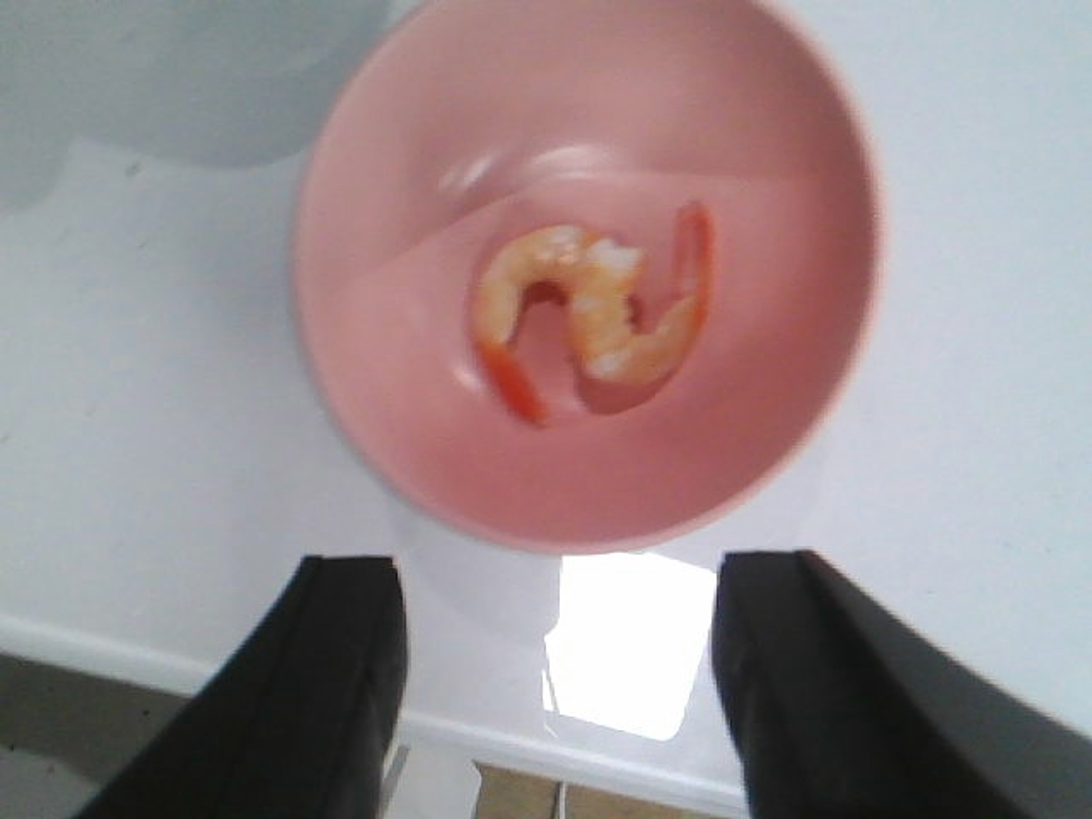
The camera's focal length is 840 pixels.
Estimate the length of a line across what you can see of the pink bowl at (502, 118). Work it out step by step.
Actual span: about 13.3 cm
Edge pixels: (297, 276), (874, 276)
Span in the image = 874 - 297 = 577 px
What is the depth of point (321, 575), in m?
0.102
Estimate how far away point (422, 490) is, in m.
0.196
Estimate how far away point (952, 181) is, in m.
0.260
